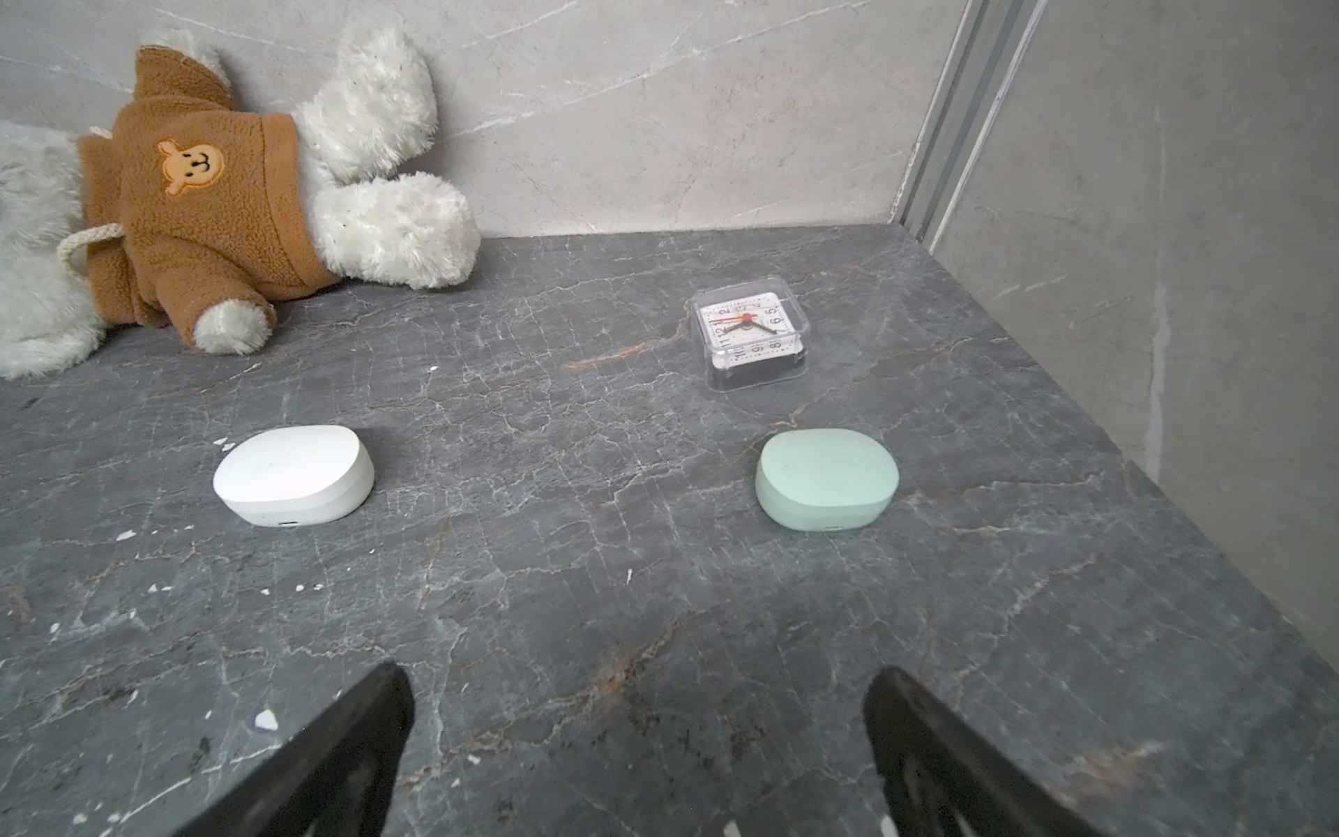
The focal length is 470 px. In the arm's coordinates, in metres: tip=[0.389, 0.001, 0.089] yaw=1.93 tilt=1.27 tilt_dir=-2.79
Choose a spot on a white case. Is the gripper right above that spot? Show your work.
White case: pixel (293, 475)
Spot straight below the gripper: (635, 781)
Error right in the picture ≈ -0.148 m
Error up in the picture ≈ 0.099 m
Picture right, in the arm's axes = (cos(yaw), sin(yaw)) = (cos(1.93), sin(1.93)) = (-0.352, 0.936)
Picture up, in the arm's axes = (-sin(yaw), cos(yaw)) = (-0.936, -0.352)
Move = error right × picture right + error up × picture up = -0.148 × (-0.352, 0.936) + 0.099 × (-0.936, -0.352) = (-0.041, -0.173) m
New position = tip + move = (0.389, 0.001) + (-0.041, -0.173) = (0.348, -0.172) m
Length of the move = √((-0.041)² + (-0.173)²) = 0.178 m
Lined up (within 0.02 m)? 0.178 ≥ 0.02, so no
